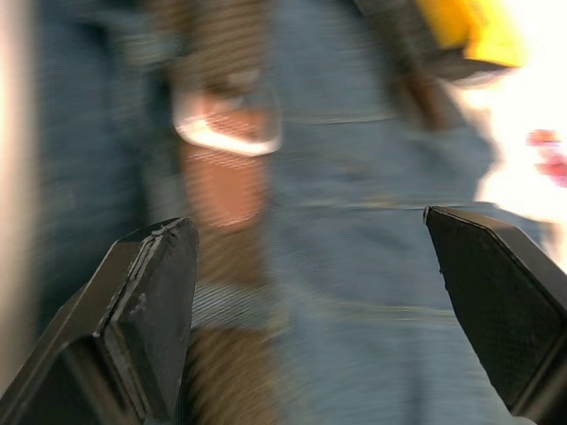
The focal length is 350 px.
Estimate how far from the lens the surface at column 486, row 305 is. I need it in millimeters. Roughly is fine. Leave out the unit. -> 75
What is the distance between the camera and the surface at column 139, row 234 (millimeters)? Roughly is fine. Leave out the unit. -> 78
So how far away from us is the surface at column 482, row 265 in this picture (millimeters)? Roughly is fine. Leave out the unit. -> 76
